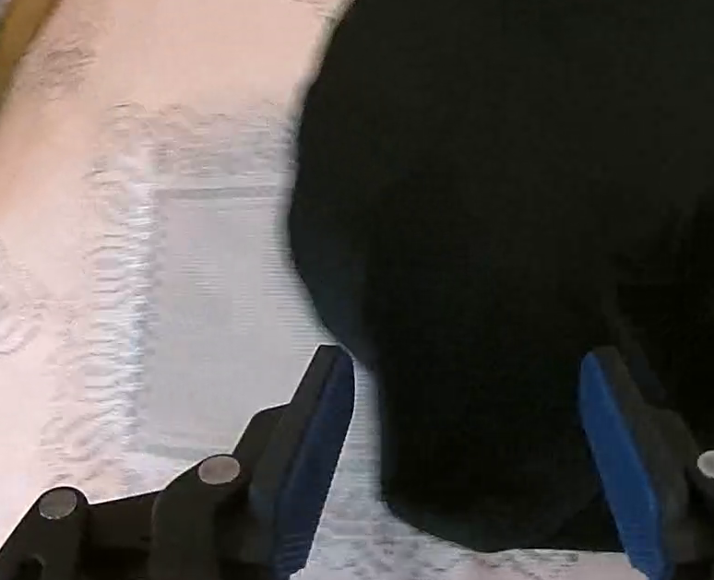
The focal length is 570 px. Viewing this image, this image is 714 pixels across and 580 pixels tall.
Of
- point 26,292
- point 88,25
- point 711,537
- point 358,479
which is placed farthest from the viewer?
point 88,25

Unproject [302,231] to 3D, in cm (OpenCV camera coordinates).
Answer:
(-1.9, -1.9, 18.9)

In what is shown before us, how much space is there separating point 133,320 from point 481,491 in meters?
0.127

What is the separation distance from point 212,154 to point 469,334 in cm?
11.4

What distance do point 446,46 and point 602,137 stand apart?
0.224 feet

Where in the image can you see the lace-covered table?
(7, 419)

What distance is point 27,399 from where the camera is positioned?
0.186 m

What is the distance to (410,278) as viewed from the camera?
0.174 m

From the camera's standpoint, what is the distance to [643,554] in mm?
70

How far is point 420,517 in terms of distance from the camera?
6.20 inches

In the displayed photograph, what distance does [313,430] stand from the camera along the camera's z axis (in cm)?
9.6

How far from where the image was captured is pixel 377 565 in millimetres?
162

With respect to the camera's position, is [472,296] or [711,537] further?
[472,296]

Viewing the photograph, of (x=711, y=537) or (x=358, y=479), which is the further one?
(x=358, y=479)

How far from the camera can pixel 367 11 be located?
0.691 ft

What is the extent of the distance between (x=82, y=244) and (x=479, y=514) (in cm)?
16.7

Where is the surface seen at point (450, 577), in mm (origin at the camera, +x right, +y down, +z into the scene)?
(25, 90, 158)

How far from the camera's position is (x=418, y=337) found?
16.9 centimetres
